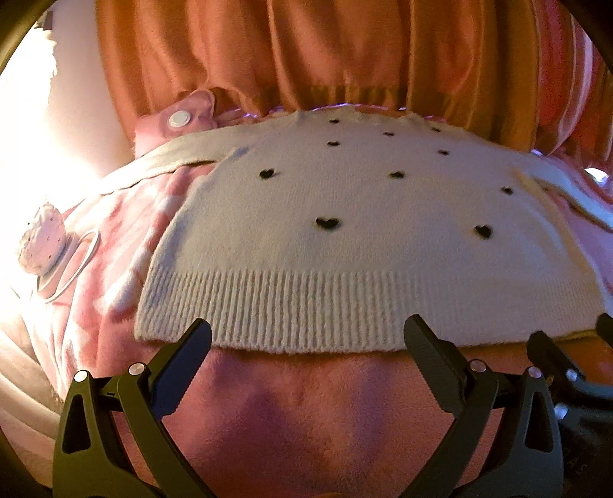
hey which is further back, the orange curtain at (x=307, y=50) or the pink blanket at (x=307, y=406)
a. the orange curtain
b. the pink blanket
a
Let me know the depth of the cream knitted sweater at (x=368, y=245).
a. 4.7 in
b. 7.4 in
b
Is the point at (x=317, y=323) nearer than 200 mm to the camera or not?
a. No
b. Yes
b
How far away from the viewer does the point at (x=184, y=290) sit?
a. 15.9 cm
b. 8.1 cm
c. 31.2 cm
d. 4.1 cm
a
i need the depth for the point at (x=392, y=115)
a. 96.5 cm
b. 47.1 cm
b
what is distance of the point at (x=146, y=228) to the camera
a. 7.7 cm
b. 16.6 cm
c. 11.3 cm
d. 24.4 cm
d
